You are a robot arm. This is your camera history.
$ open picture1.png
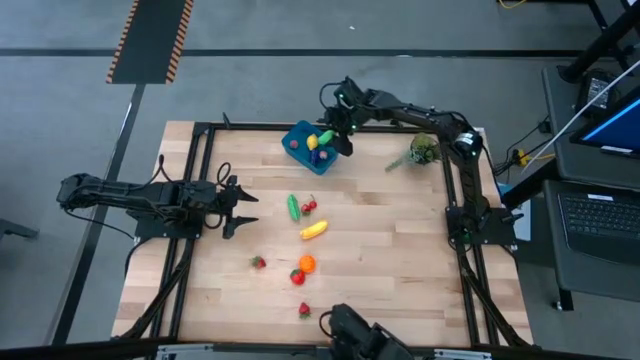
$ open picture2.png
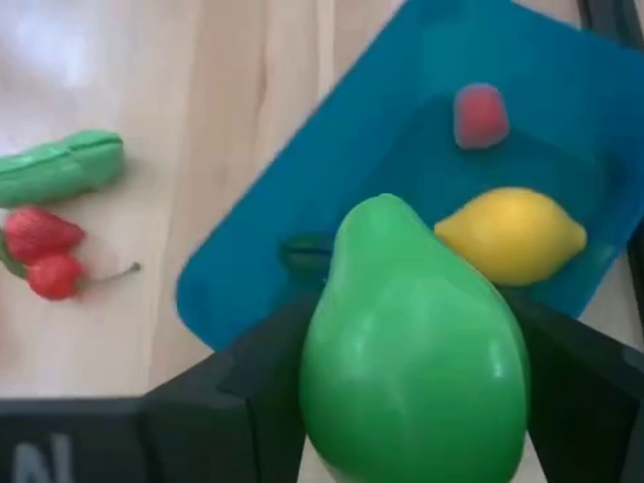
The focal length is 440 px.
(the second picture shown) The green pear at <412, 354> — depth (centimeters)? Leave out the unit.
7.0
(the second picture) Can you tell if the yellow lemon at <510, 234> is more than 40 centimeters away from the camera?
No.
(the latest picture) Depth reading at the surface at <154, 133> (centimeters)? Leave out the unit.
28.4
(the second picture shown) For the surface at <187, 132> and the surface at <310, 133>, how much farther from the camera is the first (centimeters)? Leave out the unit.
9.2
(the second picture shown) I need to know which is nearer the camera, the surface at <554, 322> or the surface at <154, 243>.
surface at <554, 322>
